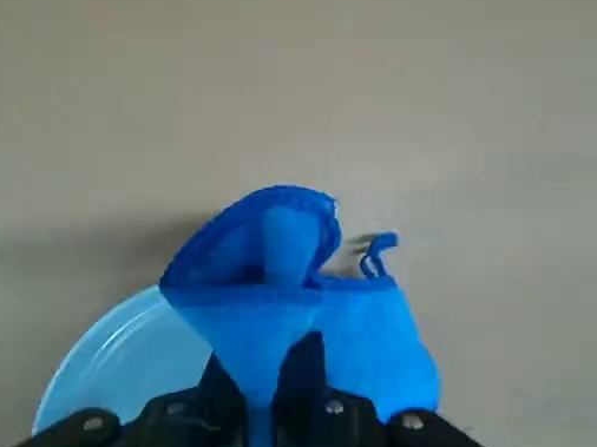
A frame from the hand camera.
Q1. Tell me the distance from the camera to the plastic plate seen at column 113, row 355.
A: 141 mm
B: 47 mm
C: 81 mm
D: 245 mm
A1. D

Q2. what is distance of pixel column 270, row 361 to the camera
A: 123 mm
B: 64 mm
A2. A

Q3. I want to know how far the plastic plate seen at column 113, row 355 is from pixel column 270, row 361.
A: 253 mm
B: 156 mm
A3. B

